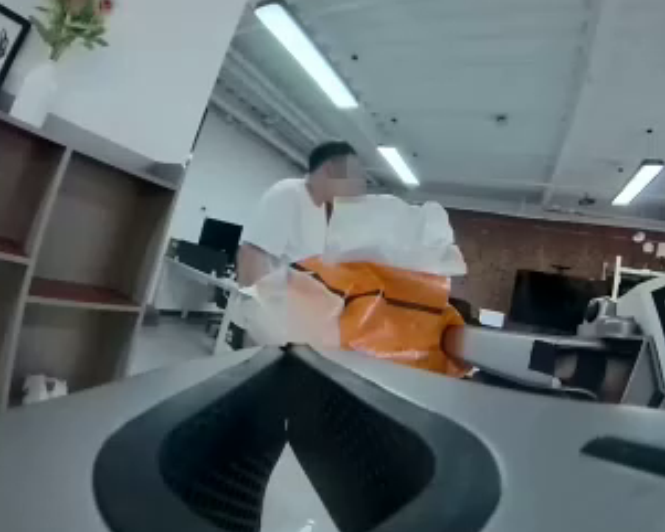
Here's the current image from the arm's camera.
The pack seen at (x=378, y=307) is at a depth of 0.20 m.
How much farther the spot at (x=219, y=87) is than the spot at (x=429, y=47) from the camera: 1.27 m.
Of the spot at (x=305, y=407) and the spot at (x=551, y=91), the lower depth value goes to the spot at (x=305, y=407).
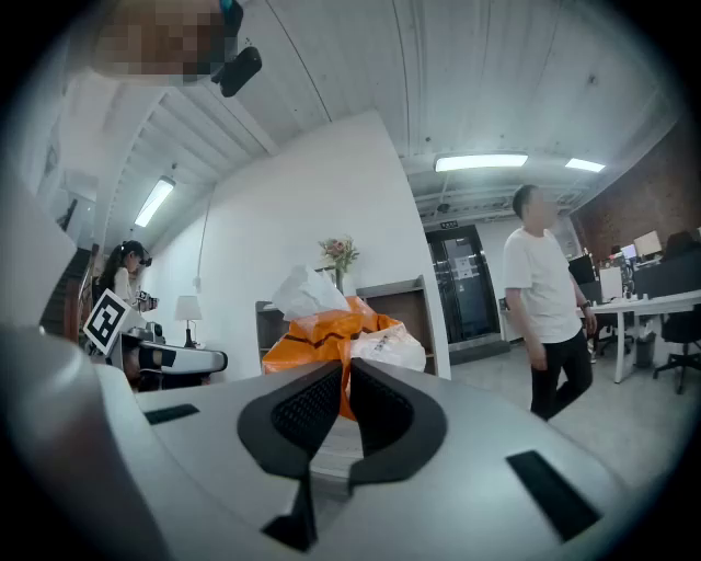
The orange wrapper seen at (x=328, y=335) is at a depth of 0.12 m.
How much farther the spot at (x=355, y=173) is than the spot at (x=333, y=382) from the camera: 0.93 m.
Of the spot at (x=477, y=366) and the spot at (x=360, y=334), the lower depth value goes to the spot at (x=360, y=334).
